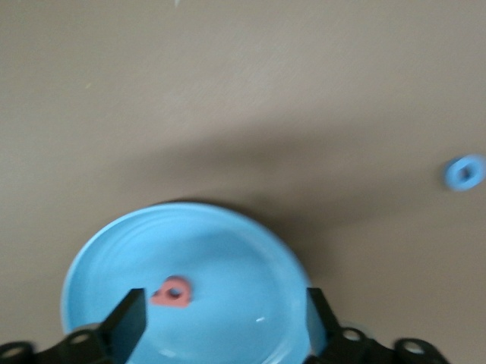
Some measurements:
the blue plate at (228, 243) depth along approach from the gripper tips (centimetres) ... 6
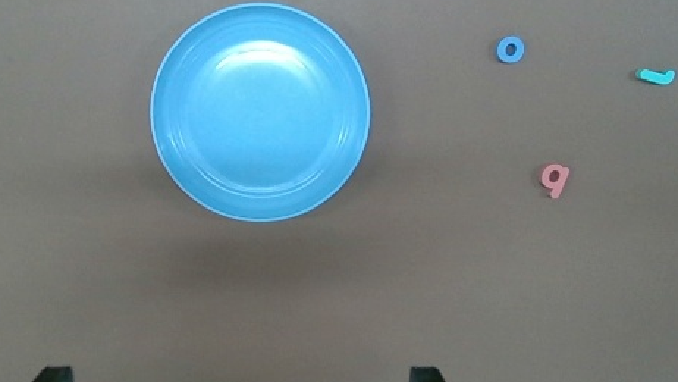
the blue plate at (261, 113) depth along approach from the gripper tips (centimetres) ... 37
